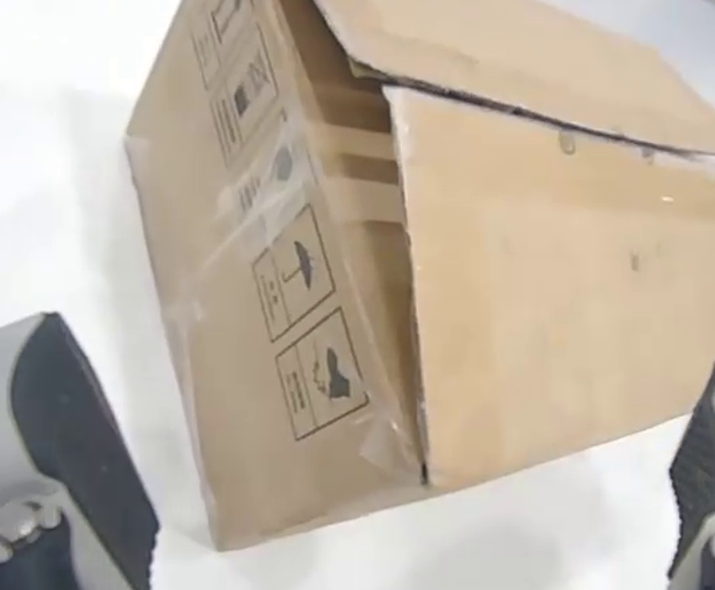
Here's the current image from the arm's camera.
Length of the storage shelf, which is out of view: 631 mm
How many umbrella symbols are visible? There is one umbrella symbol visible.
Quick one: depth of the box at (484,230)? About 8.2 inches.
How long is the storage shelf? The storage shelf is 631 mm long.
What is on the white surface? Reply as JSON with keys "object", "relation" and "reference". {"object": "cardboard box", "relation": "on", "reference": "white surface"}
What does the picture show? A partly open brown cardboard box with printed handling symbols sits on a white surface, with dark gripper fingers at the left and right edges.
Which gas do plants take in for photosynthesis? Plants take in carbon dioxide for photosynthesis.
